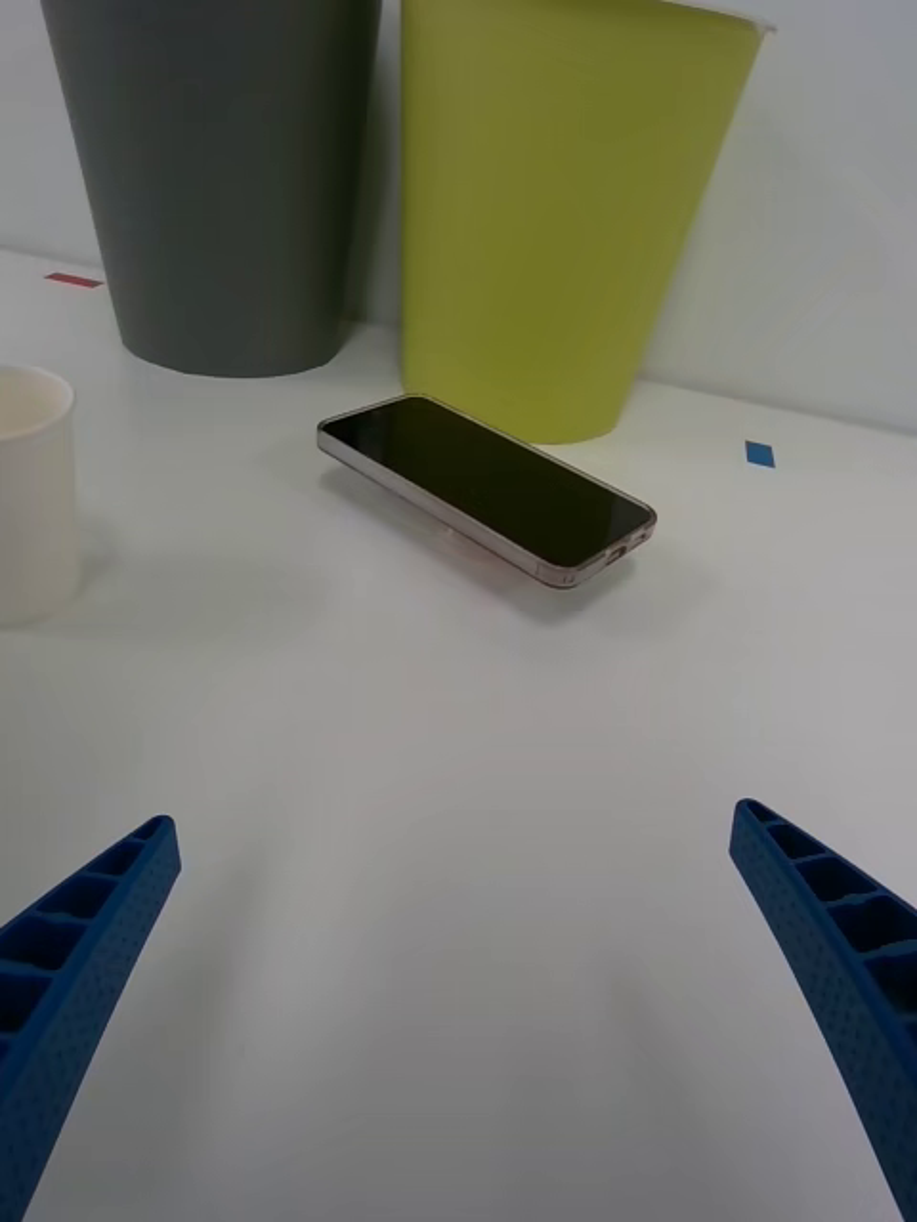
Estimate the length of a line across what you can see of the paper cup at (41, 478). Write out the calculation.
True size ≈ 9.8 cm
Opposite edges: (41, 369), (41, 619)
Size in pixels = 619 - 369 = 250 px
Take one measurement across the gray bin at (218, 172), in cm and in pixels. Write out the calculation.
True size ≈ 16.5 cm
Opposite edges: (85, 189), (358, 189)
Size in pixels = 358 - 85 = 273 px
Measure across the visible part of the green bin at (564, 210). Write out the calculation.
True size ≈ 16.9 cm
Opposite edges: (401, 220), (691, 223)
Size in pixels = sqrt((691 - 401)^2 + (223 - 220)^2) = 290 px
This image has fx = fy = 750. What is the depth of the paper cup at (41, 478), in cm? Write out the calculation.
Distance = focal length * true size / size in pixels = 750 * 9.8 / 250 = 29.4 cm
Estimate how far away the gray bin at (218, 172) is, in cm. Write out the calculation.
Distance = focal length * true size / size in pixels = 750 * 16.5 / 273 = 45.3 cm
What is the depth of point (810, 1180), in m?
0.179
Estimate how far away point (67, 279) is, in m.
0.617
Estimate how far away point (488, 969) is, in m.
0.210
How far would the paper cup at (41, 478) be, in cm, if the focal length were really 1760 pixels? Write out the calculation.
Distance = focal length * true size / size in pixels = 1760 * 9.8 / 250 = 69.0 cm
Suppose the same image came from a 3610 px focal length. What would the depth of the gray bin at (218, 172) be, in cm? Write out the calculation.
Distance = focal length * true size / size in pixels = 3610 * 16.5 / 273 = 218.2 cm
